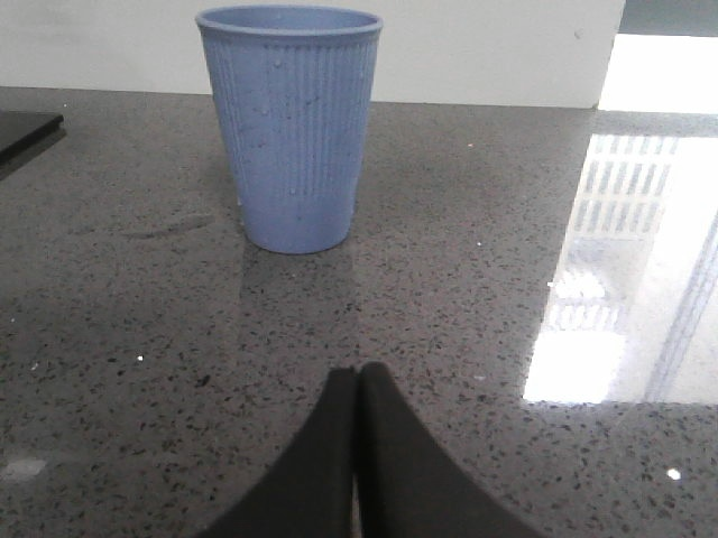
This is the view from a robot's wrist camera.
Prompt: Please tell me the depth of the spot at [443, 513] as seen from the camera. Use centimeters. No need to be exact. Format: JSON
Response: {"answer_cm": 7}

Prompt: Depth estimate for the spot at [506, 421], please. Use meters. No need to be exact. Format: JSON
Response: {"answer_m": 0.19}

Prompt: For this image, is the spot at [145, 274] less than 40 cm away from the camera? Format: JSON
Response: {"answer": true}

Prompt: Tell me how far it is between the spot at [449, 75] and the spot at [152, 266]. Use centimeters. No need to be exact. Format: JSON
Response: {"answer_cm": 36}

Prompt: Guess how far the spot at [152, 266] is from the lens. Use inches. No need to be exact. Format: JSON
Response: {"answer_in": 10}

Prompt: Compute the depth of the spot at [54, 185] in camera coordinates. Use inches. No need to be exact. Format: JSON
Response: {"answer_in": 13}

